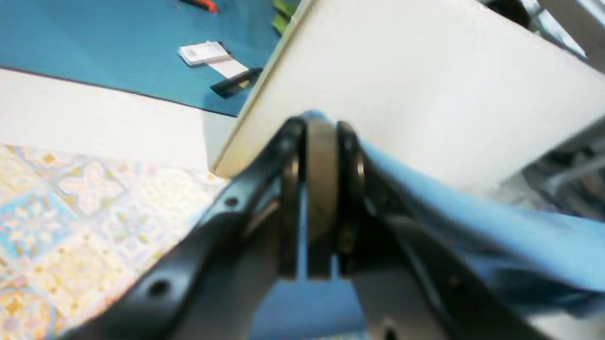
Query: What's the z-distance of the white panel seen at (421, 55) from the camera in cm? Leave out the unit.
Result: 54.9
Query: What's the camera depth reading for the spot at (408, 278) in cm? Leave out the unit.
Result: 6.8
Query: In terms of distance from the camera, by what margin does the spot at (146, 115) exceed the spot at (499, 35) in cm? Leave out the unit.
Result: 18.0
